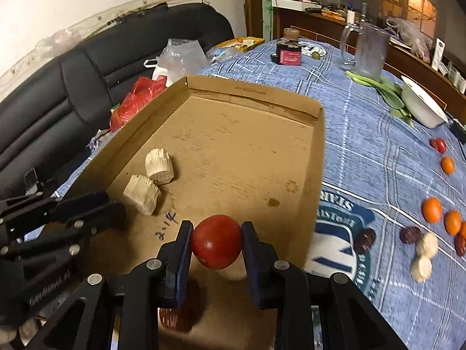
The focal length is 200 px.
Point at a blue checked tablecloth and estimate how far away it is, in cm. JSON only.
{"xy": [380, 152], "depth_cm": 20.0}
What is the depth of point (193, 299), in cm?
13.0
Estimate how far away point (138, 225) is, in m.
0.172
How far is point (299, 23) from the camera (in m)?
0.817
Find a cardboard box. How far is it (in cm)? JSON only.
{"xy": [250, 93], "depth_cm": 25.7}
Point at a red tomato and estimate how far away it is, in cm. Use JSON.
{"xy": [217, 241], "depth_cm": 10.1}
